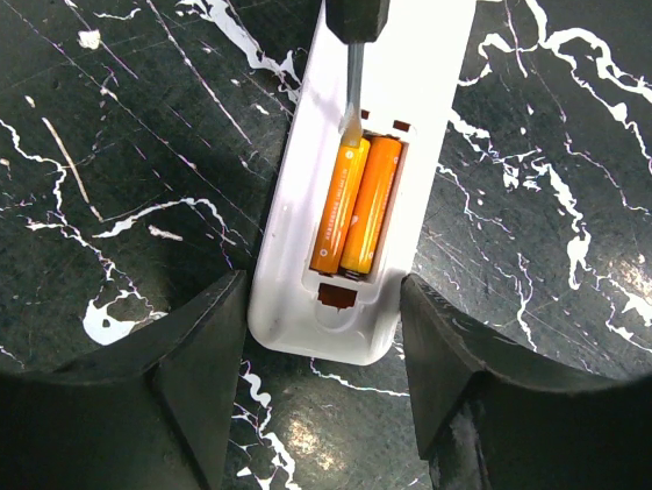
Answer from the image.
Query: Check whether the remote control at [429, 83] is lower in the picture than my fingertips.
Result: No.
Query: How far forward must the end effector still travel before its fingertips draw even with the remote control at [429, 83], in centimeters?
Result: 4.4 cm from the fingertips.
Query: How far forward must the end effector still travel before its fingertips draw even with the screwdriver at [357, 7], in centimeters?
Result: 1.1 cm from the fingertips.
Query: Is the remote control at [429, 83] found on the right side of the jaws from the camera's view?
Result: yes
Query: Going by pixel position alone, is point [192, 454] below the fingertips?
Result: Yes.
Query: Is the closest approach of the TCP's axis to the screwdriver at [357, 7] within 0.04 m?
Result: no
